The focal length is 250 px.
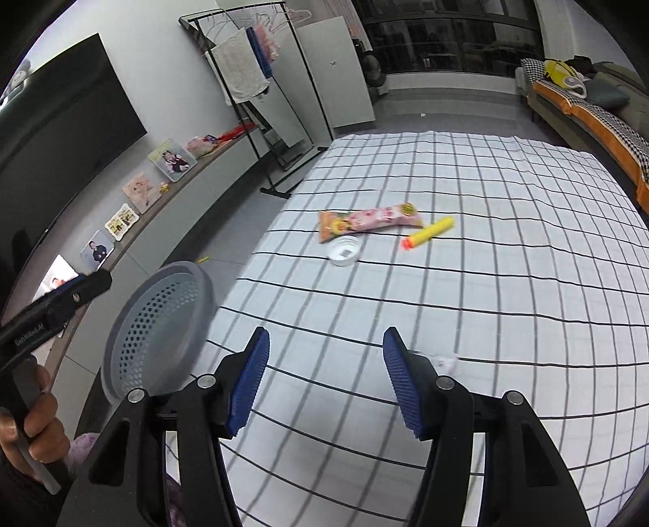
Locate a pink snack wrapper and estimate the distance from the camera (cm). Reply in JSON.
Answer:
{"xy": [369, 219], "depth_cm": 29.0}

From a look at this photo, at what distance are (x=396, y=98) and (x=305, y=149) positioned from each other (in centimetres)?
164.3

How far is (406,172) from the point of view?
37.2cm

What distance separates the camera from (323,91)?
1475mm

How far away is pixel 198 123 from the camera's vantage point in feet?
3.92

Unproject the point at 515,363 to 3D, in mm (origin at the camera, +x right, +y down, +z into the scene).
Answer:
(158, 72, 155)

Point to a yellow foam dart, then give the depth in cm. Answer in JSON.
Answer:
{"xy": [428, 232], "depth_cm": 26.6}

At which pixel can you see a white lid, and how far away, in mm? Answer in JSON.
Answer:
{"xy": [344, 251], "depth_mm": 297}

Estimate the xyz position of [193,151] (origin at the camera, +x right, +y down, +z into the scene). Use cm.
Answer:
(-76.4, -72.4, 115.8)

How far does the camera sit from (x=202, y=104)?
1174 mm

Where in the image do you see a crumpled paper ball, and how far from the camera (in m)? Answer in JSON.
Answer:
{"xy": [446, 362], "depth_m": 0.181}

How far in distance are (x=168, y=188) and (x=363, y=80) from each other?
4.795ft

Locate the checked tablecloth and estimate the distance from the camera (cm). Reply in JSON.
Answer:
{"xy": [487, 284], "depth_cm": 21.0}

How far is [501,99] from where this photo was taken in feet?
5.82

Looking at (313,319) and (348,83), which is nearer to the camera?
(313,319)

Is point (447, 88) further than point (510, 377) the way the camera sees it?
Yes

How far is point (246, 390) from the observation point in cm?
8.1

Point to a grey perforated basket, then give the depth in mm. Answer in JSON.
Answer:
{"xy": [162, 324], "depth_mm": 428}

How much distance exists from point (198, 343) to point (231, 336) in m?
0.04

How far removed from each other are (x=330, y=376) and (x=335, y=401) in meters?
0.02

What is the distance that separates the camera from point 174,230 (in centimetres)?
99.8

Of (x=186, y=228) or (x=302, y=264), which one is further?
(x=186, y=228)

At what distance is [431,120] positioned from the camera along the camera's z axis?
1636 millimetres
